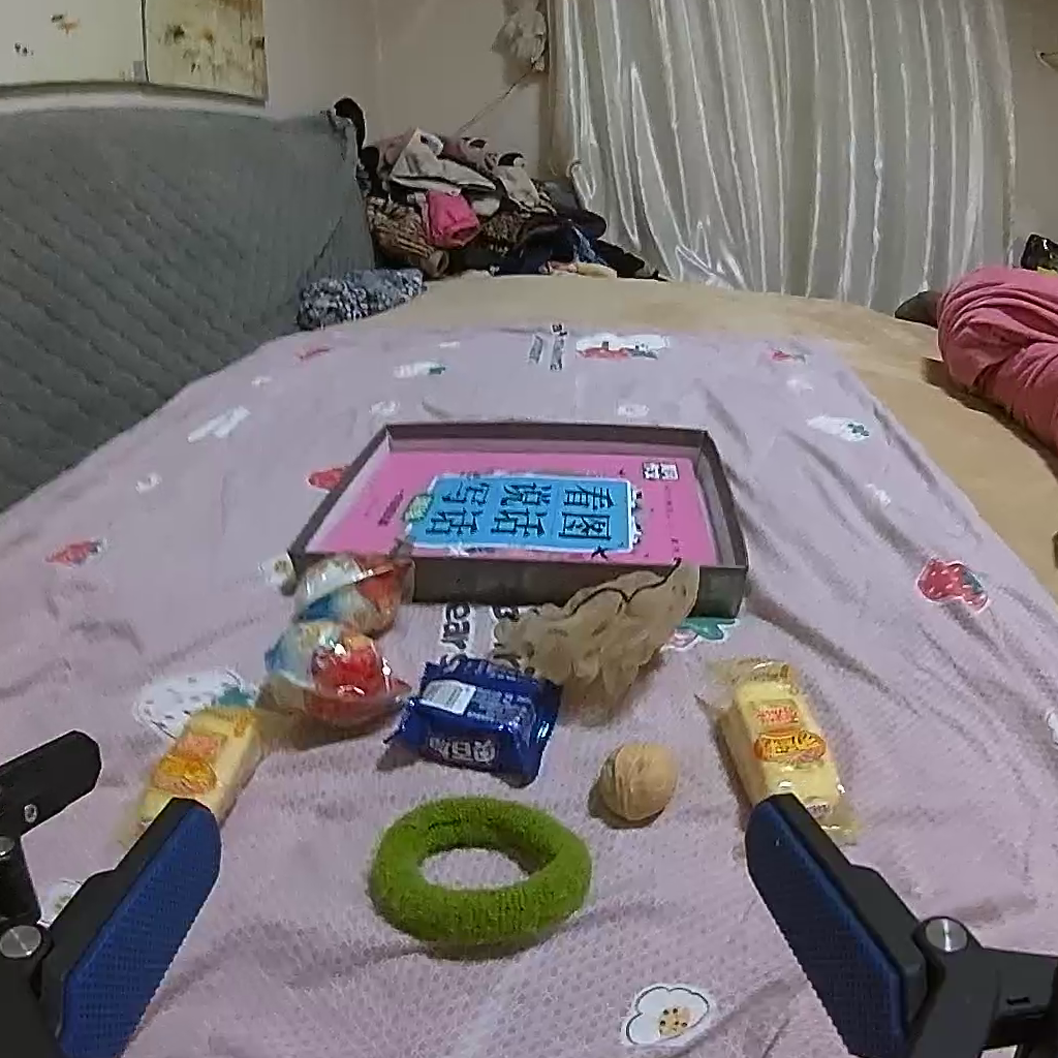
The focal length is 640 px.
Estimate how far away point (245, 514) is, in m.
0.524
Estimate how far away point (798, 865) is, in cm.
8.8
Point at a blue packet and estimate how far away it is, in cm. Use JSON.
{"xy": [472, 714], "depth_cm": 28.8}
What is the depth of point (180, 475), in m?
0.596
